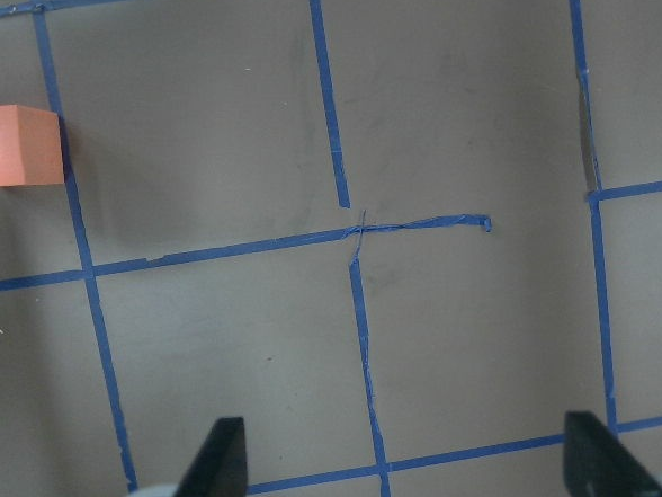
the orange block less than 830mm from the end effector fingertips
Yes or no?
yes
